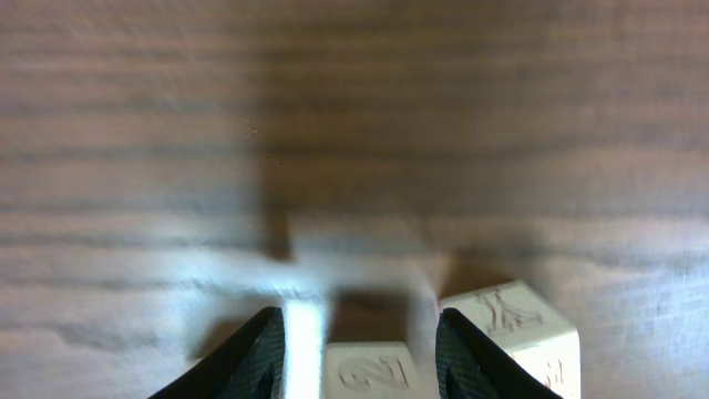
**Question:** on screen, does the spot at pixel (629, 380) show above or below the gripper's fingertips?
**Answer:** below

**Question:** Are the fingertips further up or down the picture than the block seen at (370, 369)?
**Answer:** up

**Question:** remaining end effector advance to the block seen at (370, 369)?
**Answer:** ~0.2 in

